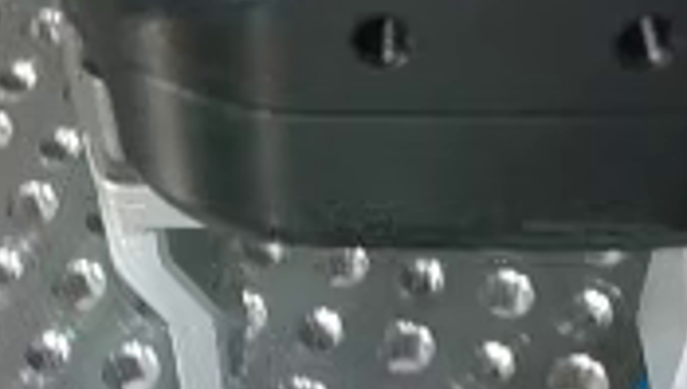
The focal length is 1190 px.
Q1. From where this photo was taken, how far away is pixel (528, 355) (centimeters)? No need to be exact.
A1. 19 centimeters

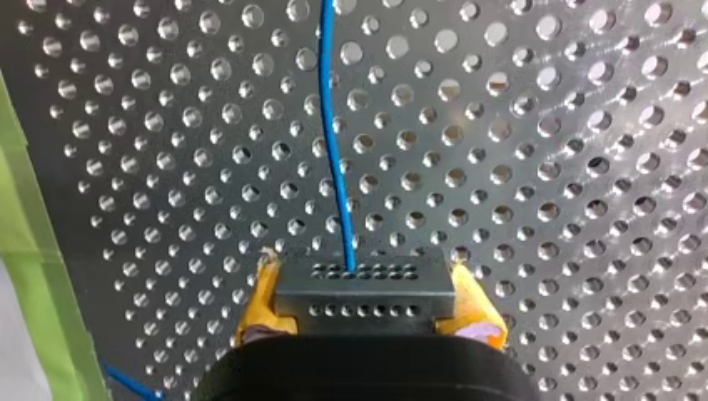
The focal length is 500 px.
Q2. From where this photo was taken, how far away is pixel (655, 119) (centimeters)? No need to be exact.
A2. 21 centimeters

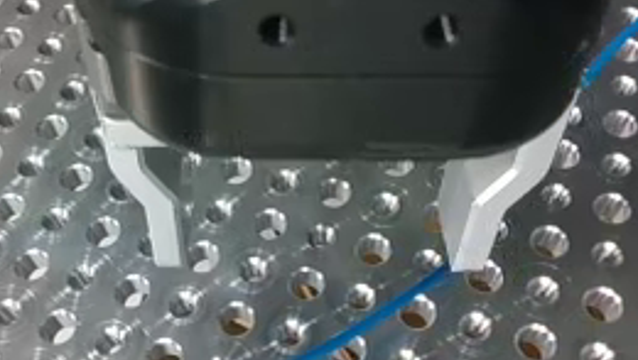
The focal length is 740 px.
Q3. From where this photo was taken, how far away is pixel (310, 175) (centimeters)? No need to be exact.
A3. 21 centimeters

